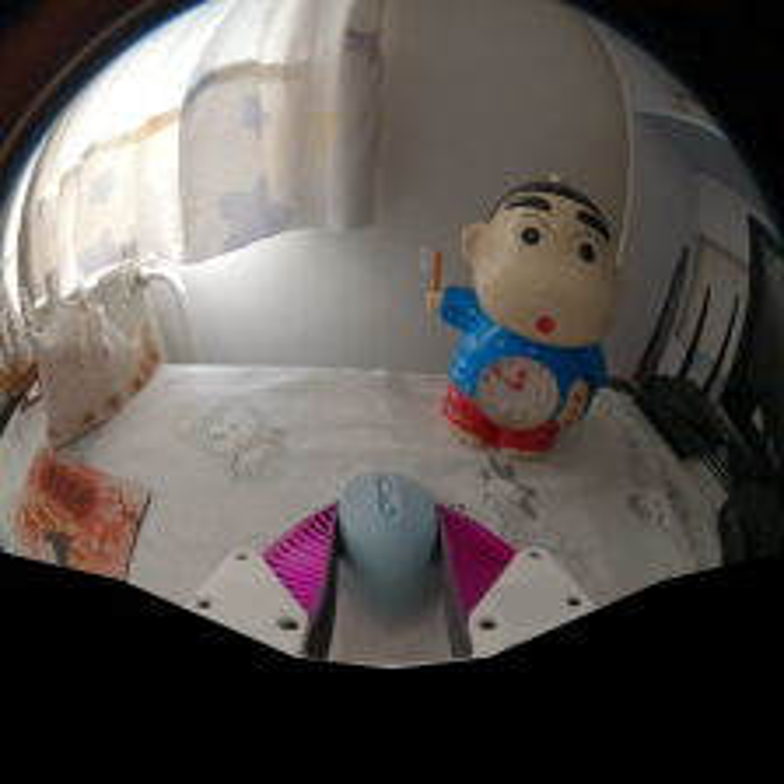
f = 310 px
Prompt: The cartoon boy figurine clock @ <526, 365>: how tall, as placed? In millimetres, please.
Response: 204

